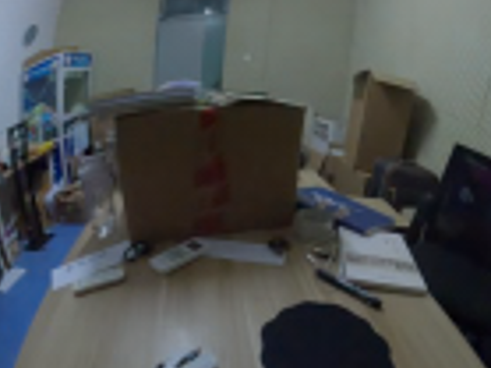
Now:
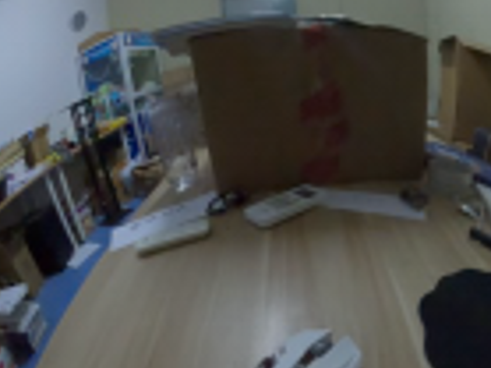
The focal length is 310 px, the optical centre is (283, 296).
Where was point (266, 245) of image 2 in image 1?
[163, 289]
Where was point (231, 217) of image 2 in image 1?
[140, 265]
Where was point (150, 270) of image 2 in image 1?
[84, 307]
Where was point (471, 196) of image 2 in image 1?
[329, 240]
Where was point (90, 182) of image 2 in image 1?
[17, 205]
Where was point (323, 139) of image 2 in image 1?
[210, 201]
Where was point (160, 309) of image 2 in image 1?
[94, 336]
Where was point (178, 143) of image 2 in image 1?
[101, 198]
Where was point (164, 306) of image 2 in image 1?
[96, 333]
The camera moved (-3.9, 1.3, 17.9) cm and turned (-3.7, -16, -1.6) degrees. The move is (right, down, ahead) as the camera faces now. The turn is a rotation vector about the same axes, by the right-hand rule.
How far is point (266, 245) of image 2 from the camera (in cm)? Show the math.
Match in image 1: (163, 289)
Lens distortion: too large to triangulate
Estimated depth ≈ 40.9 cm
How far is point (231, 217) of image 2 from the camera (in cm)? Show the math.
Match in image 1: (140, 265)
Lens distortion: too large to triangulate
Estimated depth ≈ 48.3 cm
